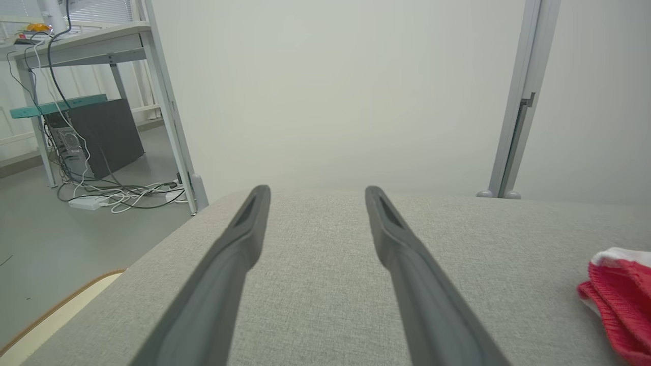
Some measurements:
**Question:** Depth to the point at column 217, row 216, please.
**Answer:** Roughly 16.9 in.

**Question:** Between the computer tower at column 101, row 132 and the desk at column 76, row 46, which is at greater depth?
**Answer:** The computer tower.

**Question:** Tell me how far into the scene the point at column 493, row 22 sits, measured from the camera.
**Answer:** Roughly 21.7 in.

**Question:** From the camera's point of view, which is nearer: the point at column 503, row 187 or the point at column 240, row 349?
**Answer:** The point at column 240, row 349.

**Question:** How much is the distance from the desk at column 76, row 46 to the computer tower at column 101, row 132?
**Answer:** Roughly 30.3 in.

